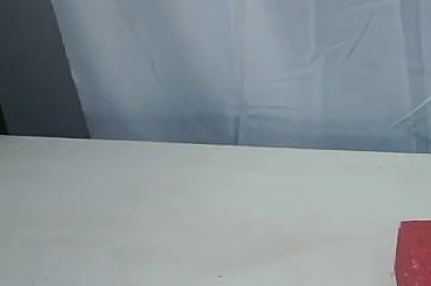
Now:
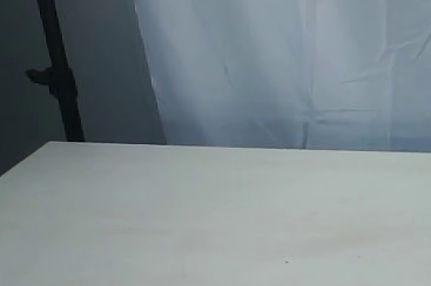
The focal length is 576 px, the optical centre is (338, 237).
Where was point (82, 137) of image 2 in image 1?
[6, 130]
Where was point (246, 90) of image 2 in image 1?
[175, 85]
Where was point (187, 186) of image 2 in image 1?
[118, 190]
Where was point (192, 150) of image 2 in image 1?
[121, 146]
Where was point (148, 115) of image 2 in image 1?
[73, 106]
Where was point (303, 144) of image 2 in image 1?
[235, 139]
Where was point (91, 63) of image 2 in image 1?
[9, 53]
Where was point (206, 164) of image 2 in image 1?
[136, 163]
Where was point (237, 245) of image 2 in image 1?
[171, 259]
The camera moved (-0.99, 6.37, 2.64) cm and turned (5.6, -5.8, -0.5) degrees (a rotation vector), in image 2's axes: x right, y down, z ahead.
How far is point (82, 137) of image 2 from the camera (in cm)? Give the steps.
In image 1: (6, 130)
Lens distortion: too large to triangulate
Estimated depth ≈ 76.9 cm
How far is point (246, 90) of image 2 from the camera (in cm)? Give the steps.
In image 1: (175, 85)
Lens distortion: small
With the camera's turn undone = (175, 85) rotated by (-5.6, 5.8, 0.5) degrees = (240, 146)
Disparity in y = 146 − 90 = 56 px
Pixels from centre = 146 − 237 = -91 px
Depth = (focal length × move down − pixels from centre × move ahead) / disparity = (576 × 6.37 − (-91) × 2.64) / 56 = (3669.12 − (-240.24)) / 56 = 3909.36 / 56 = 69.8 cm
